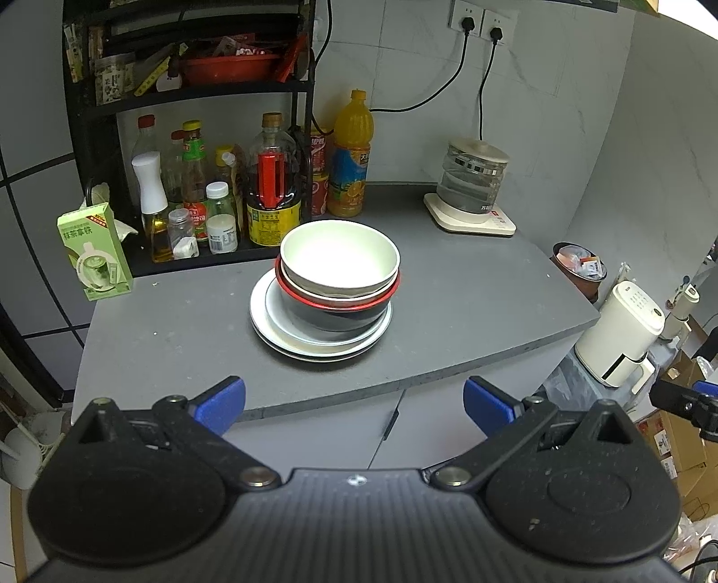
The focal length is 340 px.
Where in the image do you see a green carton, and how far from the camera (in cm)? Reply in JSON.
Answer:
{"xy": [94, 258], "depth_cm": 41.8}

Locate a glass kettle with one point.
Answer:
(473, 183)

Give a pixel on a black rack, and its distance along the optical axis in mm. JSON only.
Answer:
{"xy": [198, 94], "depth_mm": 389}

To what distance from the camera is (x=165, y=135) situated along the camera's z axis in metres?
0.53

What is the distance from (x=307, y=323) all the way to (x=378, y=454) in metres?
0.41

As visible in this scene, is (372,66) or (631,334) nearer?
(372,66)

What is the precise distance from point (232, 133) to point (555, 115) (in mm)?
917

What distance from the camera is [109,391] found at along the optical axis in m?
0.36

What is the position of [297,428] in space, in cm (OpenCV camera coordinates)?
(-8.8, 19.5, 47.0)

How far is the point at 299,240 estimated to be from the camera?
44.6cm

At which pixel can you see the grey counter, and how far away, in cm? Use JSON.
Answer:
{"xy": [471, 314], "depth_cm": 55.3}

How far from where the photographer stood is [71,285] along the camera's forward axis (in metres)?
0.69

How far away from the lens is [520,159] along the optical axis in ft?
2.86

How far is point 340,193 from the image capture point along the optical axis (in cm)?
69.4

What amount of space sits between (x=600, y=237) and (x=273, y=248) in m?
1.20

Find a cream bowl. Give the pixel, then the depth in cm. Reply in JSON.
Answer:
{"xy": [339, 258], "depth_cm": 46.2}

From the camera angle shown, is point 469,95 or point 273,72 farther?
point 469,95

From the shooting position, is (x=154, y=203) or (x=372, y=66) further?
(x=372, y=66)

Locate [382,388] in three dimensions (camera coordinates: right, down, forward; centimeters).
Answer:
(3.6, 12.3, 44.4)

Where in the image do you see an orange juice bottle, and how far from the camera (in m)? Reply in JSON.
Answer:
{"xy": [352, 155], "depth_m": 0.631}

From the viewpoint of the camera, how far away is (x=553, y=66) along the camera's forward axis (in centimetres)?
66.1

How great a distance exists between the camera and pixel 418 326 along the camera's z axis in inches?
20.42

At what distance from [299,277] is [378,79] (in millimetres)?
521
